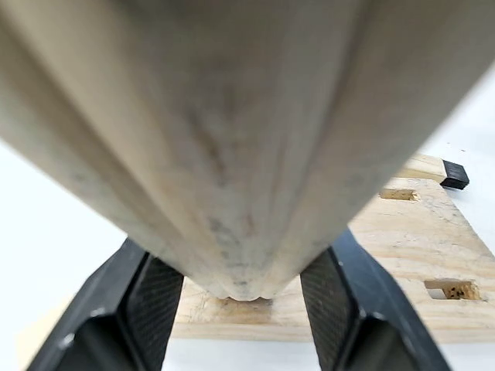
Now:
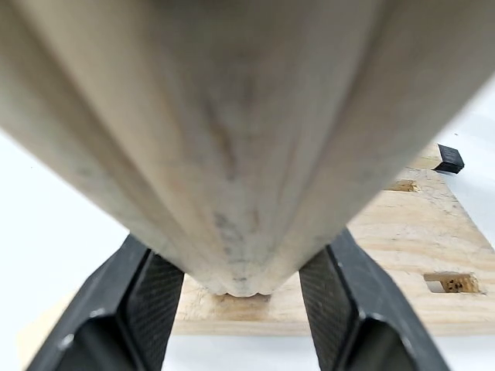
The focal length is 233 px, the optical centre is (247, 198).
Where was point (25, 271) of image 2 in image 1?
[17, 257]
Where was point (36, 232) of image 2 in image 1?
[33, 217]
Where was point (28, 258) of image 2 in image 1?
[21, 244]
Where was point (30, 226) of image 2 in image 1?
[27, 210]
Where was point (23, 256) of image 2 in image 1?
[17, 241]
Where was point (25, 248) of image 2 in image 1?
[20, 233]
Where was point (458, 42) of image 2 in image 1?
out of view
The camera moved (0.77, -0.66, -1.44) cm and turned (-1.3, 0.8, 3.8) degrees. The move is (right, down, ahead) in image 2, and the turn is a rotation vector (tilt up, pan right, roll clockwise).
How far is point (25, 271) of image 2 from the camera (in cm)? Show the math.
In image 1: (17, 257)
Lens distortion: small
Corrected for the turn = (17, 257) rotated by (1.3, -0.8, -3.8) degrees = (16, 267)
Shift in x = 16 − 25 = -9 px, too small to triangulate
Estimated depth ≈ 17.2 cm
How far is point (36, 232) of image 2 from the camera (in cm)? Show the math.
In image 1: (33, 217)
Lens distortion: small
Corrected for the turn = (33, 217) rotated by (1.3, -0.8, -3.8) degrees = (29, 226)
Shift in x = 29 − 36 = -7 px, too small to triangulate
Estimated depth ≈ 19.4 cm
